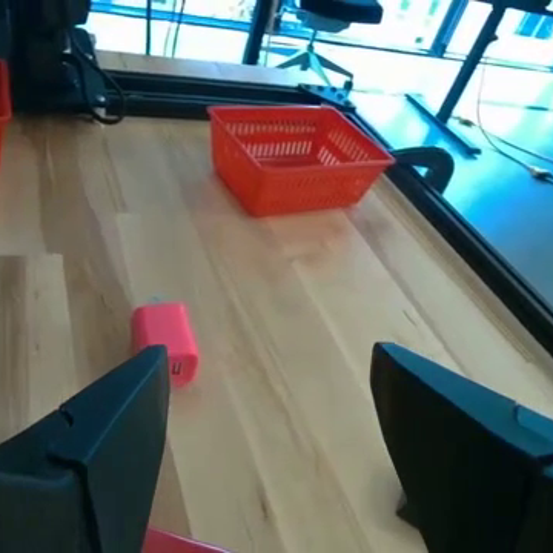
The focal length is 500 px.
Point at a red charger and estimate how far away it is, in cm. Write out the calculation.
Pixel: (158, 320)
Edge pixels: (132, 344), (195, 344)
Size in the image = 195 - 132 = 63 px
Real size ≈ 3.7 cm
Distance = focal length * real size / size in the image = 500 * 3.7 / 63 = 29.4 cm
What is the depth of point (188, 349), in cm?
28.3
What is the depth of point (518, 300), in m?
0.431
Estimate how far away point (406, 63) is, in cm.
365.7
